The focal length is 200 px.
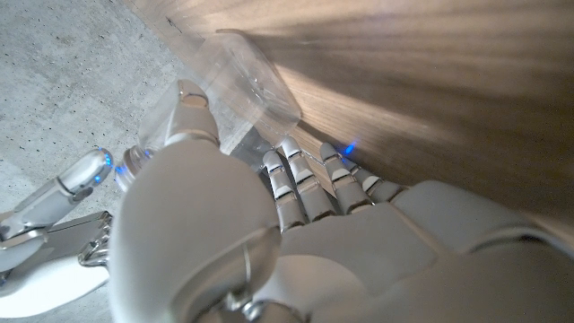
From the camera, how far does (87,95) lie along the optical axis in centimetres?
77.3

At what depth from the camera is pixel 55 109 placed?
2.411 ft

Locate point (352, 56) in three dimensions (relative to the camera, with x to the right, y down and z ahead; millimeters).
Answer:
(26, -43, 82)

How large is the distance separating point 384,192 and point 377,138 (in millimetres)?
32

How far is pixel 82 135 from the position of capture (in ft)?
2.618

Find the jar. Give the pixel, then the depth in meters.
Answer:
[247,85], 0.132 meters

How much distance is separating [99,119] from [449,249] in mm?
1135

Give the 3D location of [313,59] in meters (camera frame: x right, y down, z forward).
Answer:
(0.013, -0.053, 0.103)

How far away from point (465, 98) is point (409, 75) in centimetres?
1.8

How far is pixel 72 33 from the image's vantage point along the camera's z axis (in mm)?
710

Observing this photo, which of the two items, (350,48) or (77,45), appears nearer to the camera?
(350,48)

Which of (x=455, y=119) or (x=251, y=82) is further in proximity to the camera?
(x=251, y=82)

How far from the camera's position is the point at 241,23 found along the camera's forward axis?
0.432 ft

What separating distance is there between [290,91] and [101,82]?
101.6 cm

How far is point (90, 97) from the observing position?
0.780m

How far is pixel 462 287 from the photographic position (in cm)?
4.8

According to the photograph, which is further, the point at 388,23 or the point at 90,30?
the point at 90,30

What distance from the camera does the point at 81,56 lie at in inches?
28.98
